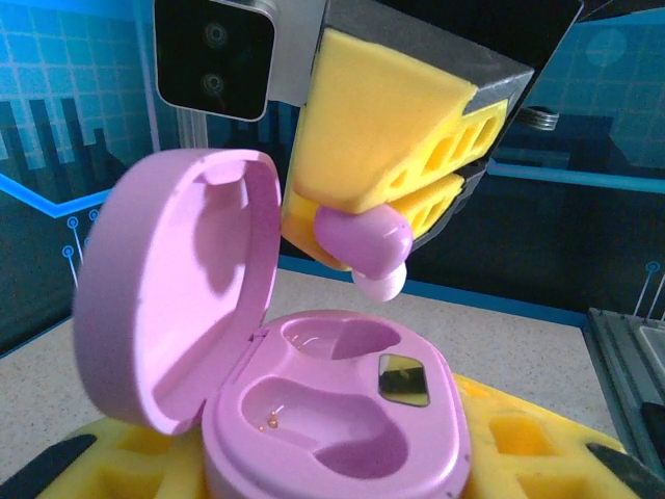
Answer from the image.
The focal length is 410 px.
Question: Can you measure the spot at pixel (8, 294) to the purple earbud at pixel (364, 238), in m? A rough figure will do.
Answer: about 0.62 m

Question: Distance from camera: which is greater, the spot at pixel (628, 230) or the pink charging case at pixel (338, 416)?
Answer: the spot at pixel (628, 230)

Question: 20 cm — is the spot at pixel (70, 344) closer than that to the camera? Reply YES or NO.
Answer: NO

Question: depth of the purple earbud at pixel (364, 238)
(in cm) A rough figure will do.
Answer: about 8 cm

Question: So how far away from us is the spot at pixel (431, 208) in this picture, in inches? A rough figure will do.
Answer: about 5 in

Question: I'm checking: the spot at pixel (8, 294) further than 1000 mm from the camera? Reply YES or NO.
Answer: NO

